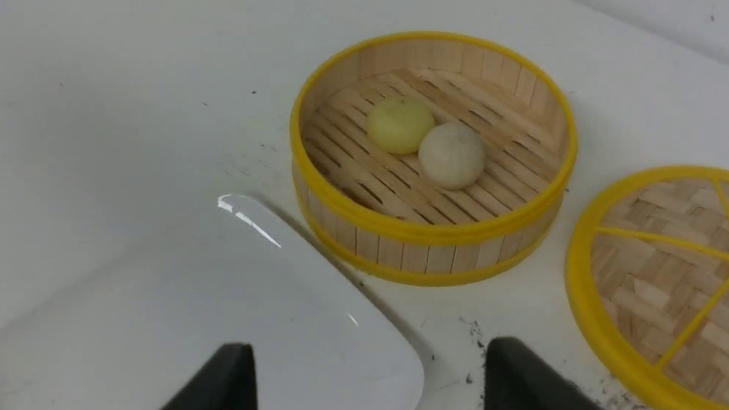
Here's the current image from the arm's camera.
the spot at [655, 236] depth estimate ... 49.8 cm
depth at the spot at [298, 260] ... 50.4 cm
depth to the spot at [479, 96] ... 60.5 cm
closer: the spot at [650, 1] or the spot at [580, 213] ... The spot at [580, 213]
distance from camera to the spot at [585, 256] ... 50.3 cm
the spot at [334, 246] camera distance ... 51.4 cm
